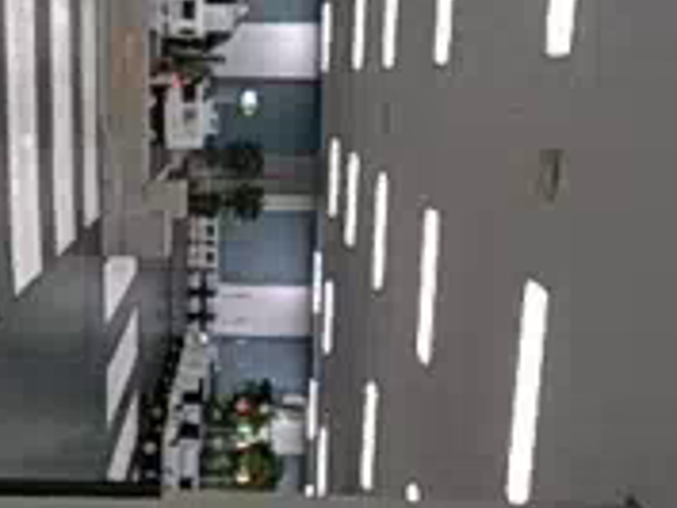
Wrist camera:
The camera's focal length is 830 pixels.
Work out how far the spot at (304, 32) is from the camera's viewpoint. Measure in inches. Its depth is about 487.8 in.
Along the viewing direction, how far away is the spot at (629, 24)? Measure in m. Close to 3.550 m.
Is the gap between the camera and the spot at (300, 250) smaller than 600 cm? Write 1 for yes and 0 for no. 0
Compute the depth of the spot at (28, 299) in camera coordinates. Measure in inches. It's about 167.8 in away.
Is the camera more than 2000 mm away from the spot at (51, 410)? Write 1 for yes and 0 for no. 1
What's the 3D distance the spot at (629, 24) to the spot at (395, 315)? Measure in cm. ~479.2 cm
